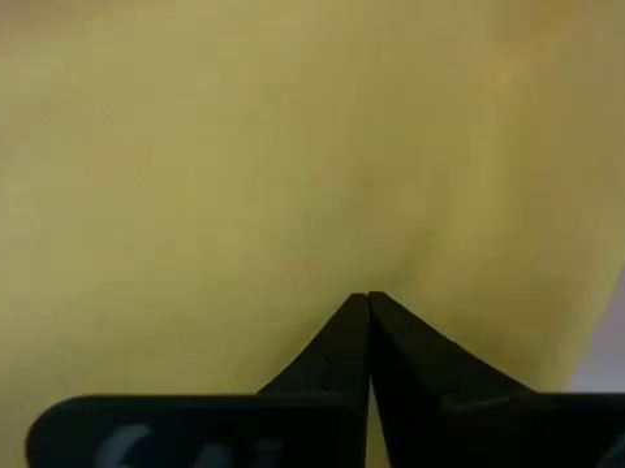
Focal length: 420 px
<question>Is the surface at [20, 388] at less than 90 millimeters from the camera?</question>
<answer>No.</answer>
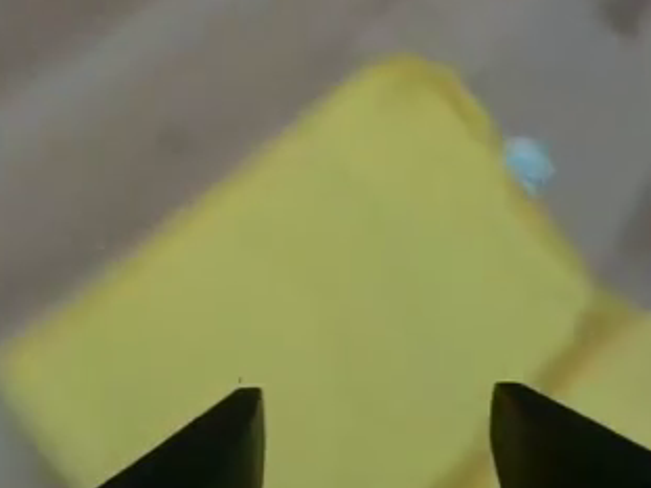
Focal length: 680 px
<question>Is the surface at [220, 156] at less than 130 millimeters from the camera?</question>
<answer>No.</answer>
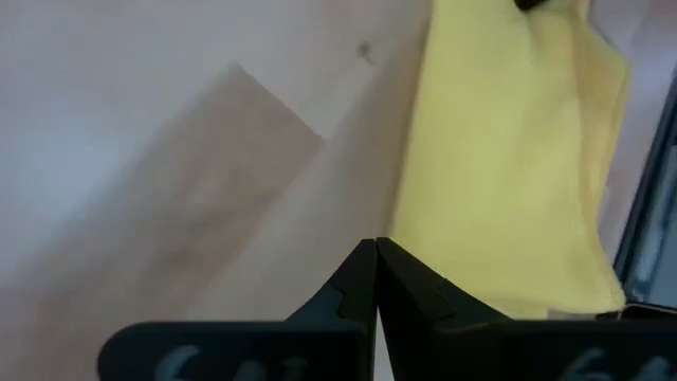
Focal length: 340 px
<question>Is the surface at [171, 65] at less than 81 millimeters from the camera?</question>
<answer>No.</answer>
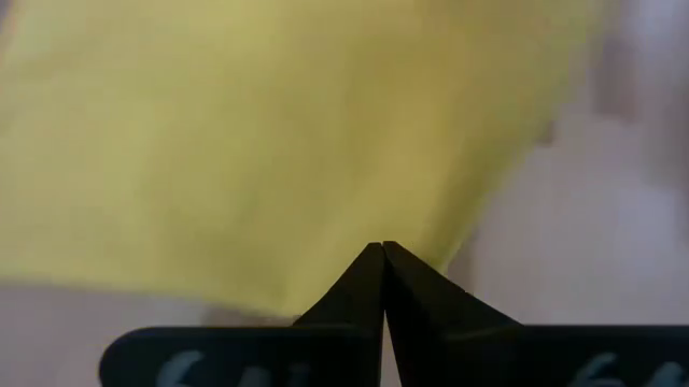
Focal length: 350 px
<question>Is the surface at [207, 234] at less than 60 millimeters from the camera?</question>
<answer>No.</answer>
